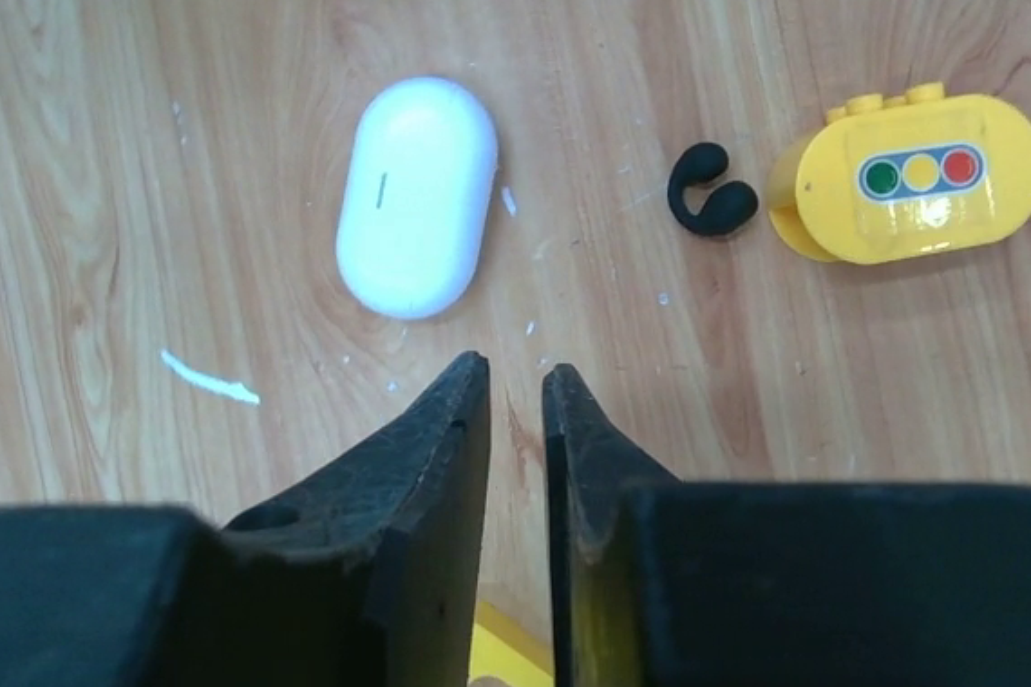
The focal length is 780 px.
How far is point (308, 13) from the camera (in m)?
0.23
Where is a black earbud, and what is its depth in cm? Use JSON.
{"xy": [731, 203], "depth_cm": 21.7}
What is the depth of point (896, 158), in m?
0.20
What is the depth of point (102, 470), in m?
0.24
